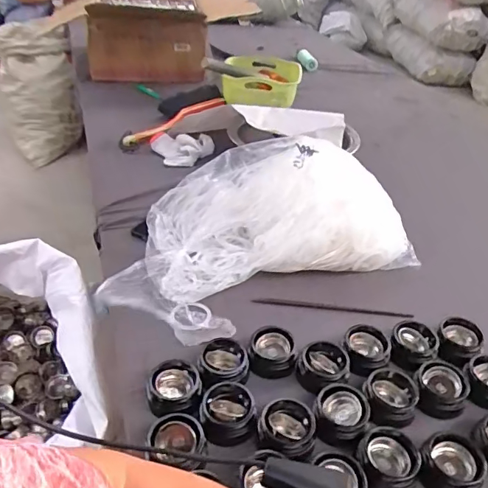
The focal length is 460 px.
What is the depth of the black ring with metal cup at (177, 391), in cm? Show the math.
Opposite edges: (174, 359), (174, 412)
True size ~ 6.4 cm
Apparent size = 412 - 359 = 53 px
Depth = focal length * true size / apparent size = 460 * 6.4 / 53 = 55.5 cm
